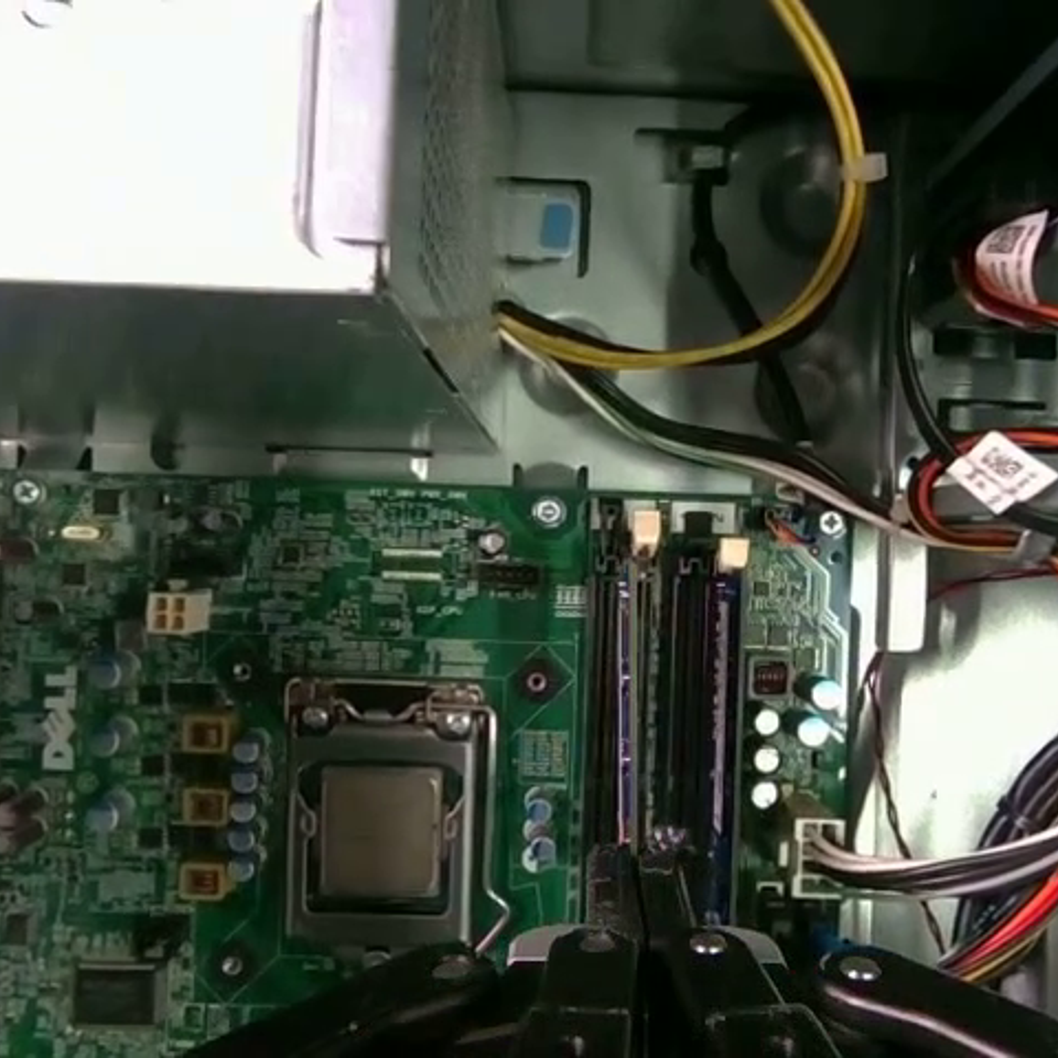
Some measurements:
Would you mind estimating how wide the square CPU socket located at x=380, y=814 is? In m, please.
0.031 m
